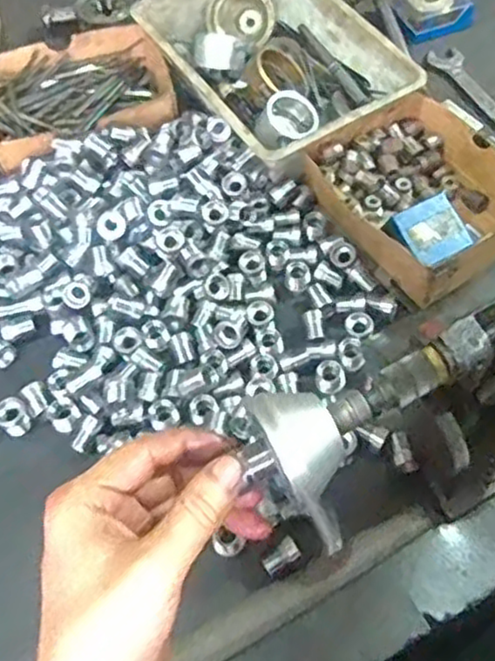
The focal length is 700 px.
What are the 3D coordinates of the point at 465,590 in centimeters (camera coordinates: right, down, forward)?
(13.8, 16.2, 44.9)

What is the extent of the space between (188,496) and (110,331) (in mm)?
255

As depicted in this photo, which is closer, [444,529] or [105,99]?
[444,529]

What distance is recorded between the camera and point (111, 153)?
588 millimetres

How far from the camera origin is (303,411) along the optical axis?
0.31 m

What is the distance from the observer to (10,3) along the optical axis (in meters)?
0.78

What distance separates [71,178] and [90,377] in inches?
6.94

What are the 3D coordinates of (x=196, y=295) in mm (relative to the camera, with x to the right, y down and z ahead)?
(-38, -28, 539)

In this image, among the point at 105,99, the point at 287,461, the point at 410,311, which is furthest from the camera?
the point at 105,99

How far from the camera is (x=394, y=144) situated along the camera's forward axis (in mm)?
591

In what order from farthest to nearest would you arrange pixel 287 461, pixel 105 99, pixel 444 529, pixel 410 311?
pixel 105 99 > pixel 410 311 > pixel 444 529 > pixel 287 461

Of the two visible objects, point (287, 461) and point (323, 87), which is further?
point (323, 87)

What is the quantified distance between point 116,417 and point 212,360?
7.6 cm

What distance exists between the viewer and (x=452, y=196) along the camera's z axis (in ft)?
1.93

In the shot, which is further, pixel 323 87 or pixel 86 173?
pixel 323 87

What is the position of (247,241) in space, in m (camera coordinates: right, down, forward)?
(0.000, -0.074, 0.568)

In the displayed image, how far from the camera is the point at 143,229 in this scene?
1.813 ft

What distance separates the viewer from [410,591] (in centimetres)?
44.9

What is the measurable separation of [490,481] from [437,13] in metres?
0.49

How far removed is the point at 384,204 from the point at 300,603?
1.030 ft

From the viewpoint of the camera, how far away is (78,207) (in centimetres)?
55.6

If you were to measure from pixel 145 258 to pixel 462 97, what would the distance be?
1.162 feet

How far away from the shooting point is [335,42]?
0.65 metres
